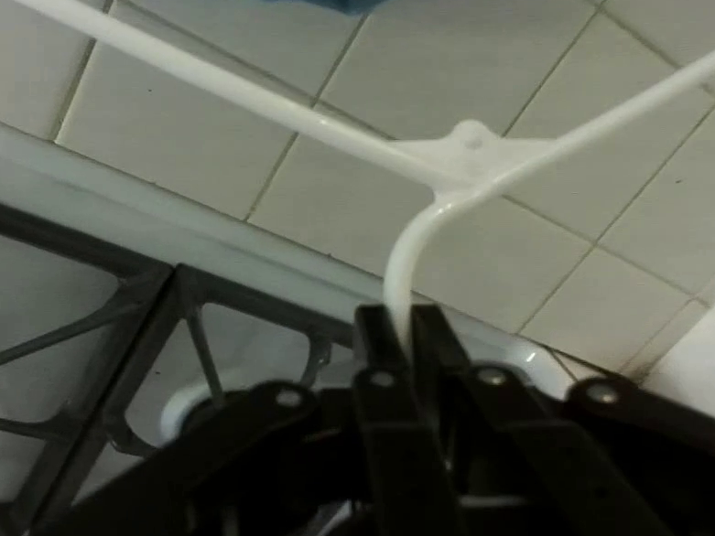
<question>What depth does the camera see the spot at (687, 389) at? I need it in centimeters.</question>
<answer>about 56.0 centimeters</answer>
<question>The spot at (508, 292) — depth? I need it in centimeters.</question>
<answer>about 48.2 centimeters</answer>
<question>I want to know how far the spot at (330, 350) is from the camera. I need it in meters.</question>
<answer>about 0.483 meters</answer>
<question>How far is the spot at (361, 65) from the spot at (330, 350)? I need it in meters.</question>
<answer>about 0.212 meters</answer>
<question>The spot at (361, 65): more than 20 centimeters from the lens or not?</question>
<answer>yep</answer>
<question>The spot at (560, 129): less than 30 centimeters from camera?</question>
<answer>nope</answer>
